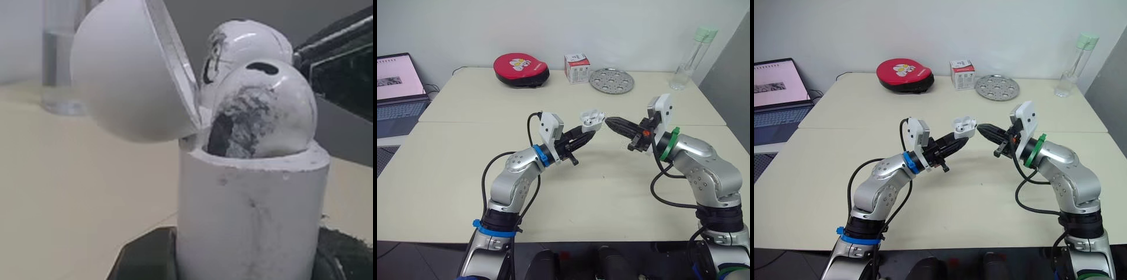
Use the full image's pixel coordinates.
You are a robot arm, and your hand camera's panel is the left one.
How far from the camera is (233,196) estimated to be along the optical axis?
0.072 meters

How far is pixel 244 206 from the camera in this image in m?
0.072

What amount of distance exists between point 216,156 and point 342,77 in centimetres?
4.4

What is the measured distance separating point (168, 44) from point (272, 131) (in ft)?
0.061

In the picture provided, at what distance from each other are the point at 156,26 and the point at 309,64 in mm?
41

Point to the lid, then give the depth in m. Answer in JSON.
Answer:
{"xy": [135, 63], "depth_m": 0.076}

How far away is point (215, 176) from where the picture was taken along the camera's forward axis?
0.073 meters

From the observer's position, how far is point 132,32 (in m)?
0.077

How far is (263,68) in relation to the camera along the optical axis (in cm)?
8.0

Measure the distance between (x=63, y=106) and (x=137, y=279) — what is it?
0.630 metres

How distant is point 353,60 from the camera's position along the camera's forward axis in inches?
4.31

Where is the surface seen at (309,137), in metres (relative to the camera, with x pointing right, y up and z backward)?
(0.017, 0.000, -0.079)

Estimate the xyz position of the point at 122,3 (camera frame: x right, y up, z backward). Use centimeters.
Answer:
(-0.9, 1.8, -7.9)

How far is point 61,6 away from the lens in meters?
0.713

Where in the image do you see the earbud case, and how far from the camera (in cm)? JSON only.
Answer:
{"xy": [250, 240], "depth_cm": 7.3}

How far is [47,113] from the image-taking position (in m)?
0.679
